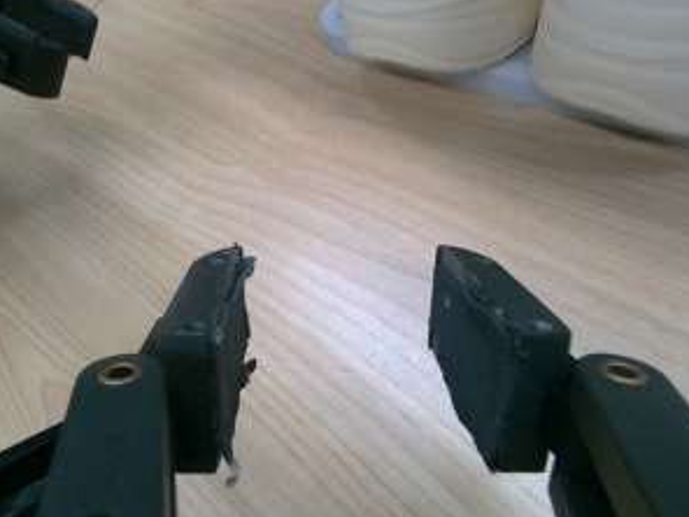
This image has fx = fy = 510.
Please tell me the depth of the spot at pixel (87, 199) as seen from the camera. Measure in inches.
That's 10.2 in.

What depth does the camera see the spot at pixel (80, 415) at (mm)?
It's 59 mm away.

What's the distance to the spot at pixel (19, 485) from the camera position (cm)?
The spot at pixel (19, 485) sits about 6.0 cm away.

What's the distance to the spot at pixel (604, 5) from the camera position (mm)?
Estimated at 155 mm.

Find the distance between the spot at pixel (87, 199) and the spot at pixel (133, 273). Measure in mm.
Around 67 mm, point to point.

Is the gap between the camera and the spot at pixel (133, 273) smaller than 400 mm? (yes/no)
Yes.

